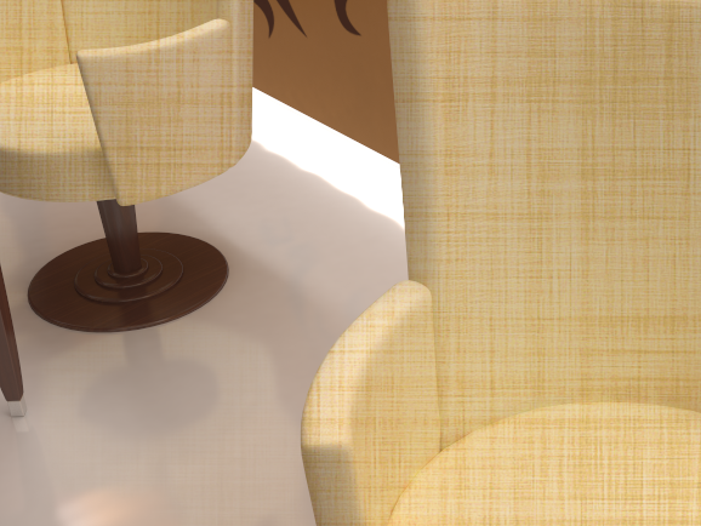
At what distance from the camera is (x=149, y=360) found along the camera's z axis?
7.78 feet

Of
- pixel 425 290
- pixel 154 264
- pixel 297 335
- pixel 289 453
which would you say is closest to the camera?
pixel 425 290

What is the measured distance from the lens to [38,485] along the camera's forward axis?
6.65 feet

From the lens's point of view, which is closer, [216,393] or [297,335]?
[216,393]

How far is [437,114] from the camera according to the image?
3.90ft

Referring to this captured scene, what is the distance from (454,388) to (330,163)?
6.54 feet

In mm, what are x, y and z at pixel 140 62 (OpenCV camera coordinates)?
(-397, -380, 2095)

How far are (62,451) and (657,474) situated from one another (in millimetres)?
1260

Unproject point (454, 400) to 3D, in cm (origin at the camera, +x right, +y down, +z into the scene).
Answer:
(13, 17, 133)

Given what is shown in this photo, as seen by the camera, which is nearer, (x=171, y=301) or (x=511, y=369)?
(x=511, y=369)

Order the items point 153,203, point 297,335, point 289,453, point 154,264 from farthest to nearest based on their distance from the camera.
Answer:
point 153,203 → point 154,264 → point 297,335 → point 289,453

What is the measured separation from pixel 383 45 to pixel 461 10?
1720 mm

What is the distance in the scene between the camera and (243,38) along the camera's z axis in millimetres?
2290

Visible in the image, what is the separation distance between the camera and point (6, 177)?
2.29 meters

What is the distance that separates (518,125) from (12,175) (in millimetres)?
1356

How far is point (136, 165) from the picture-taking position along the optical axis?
2201mm

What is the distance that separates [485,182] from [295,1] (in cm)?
205

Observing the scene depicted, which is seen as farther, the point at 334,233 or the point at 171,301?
the point at 334,233

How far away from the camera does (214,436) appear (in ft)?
6.96

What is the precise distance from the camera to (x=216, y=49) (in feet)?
7.23

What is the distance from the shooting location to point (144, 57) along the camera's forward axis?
2097mm

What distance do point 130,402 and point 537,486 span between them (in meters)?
1.19

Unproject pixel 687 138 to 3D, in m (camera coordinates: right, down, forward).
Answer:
(0.39, -0.15, 1.24)
